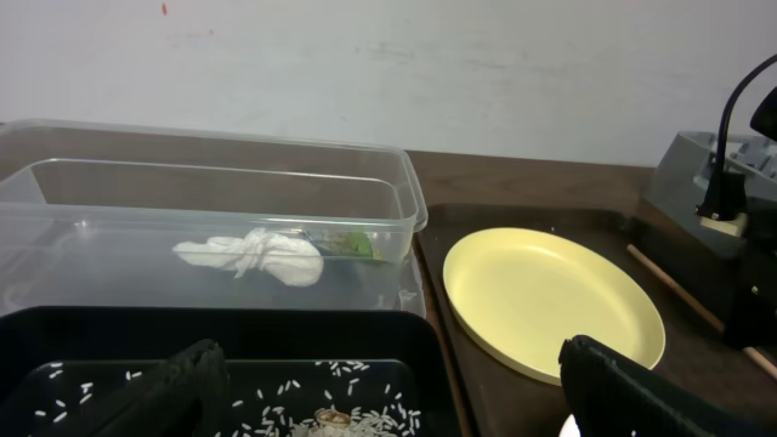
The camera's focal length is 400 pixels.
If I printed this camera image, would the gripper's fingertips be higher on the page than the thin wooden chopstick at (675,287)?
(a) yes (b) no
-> (b)
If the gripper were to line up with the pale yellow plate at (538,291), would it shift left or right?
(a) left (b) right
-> (b)
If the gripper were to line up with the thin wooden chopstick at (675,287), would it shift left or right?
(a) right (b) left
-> (a)
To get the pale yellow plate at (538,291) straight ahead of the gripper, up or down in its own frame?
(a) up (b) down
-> (b)
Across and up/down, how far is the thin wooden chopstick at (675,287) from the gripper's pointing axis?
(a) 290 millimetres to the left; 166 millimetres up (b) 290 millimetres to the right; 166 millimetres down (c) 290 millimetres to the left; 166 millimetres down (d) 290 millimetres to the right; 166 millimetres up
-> (b)
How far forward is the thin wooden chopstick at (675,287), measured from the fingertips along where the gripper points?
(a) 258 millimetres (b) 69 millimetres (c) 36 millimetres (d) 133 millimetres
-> (a)
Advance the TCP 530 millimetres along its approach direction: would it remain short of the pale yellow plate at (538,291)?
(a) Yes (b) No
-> (b)
